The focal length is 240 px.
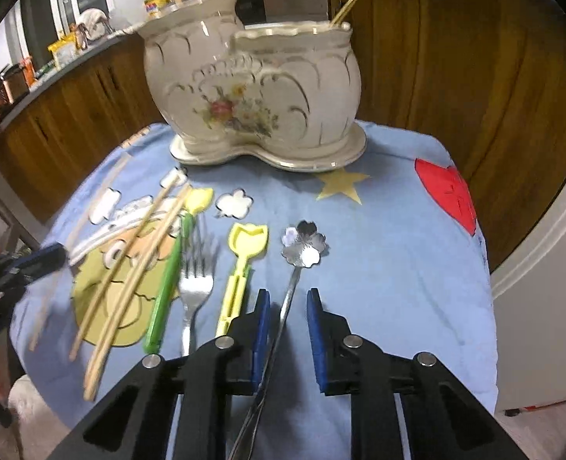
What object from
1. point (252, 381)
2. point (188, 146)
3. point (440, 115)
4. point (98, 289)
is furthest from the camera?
point (440, 115)

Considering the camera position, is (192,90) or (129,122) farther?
(129,122)

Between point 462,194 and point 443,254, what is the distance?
0.256ft

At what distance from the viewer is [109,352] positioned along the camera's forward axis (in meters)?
0.115

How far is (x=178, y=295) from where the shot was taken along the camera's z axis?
0.459 ft

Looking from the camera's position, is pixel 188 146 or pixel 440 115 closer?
pixel 188 146

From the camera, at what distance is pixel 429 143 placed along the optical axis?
0.216 metres

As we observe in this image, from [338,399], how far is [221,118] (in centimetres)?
19.8

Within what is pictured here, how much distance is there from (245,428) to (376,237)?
0.455ft

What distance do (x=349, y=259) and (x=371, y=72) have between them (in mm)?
357

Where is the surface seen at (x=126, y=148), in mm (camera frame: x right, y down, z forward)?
(-216, -115, 267)

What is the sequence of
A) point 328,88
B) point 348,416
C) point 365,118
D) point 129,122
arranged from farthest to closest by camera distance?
point 129,122
point 365,118
point 328,88
point 348,416

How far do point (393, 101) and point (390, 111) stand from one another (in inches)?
0.80

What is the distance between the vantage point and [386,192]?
0.173 metres

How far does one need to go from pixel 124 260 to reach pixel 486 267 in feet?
0.922

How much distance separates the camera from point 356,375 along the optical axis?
0.205 feet

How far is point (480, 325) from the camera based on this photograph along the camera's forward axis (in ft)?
0.329

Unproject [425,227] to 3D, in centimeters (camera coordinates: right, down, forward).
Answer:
(10.2, -0.2, 15.0)

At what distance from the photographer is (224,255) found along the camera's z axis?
15.6 cm

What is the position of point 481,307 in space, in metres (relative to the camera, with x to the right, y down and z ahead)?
(0.127, 0.048, 0.107)

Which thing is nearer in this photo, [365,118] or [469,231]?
[469,231]

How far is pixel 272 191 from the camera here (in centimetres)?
18.8

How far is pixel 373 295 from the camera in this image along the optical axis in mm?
126
